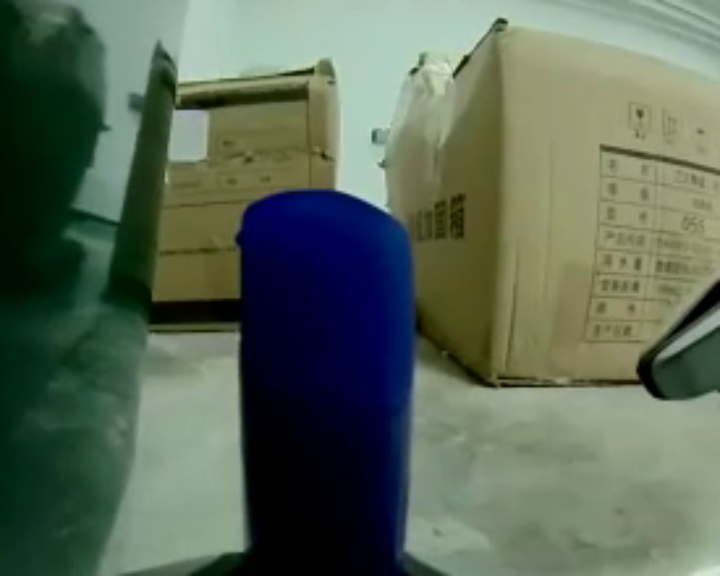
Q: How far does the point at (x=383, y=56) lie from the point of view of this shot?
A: ~107.8in
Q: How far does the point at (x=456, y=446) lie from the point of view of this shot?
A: ~12.5in
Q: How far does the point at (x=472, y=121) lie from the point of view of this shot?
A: ~19.9in
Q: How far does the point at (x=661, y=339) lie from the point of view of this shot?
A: ~5.7in
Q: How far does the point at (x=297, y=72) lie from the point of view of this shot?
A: ~29.5in
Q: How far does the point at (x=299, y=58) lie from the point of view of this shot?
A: ~105.5in
